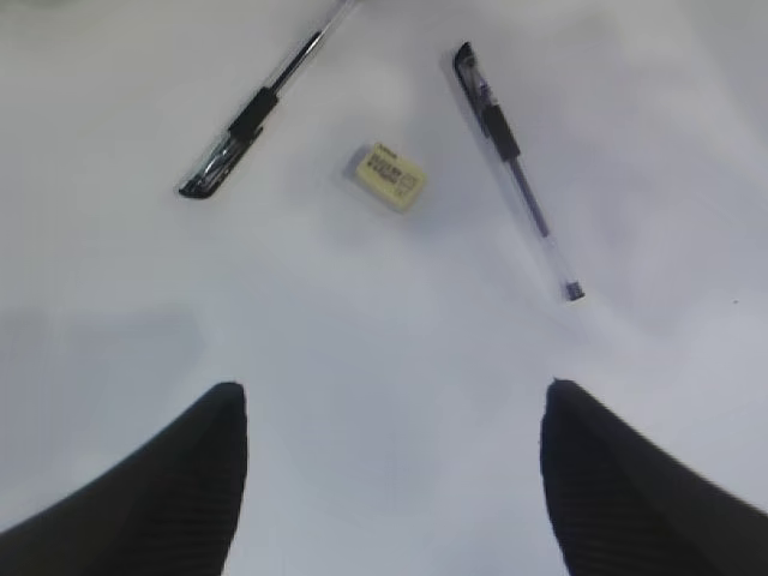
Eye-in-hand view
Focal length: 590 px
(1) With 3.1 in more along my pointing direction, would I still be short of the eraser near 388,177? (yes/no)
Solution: yes
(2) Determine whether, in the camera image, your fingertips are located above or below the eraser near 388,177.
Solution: below
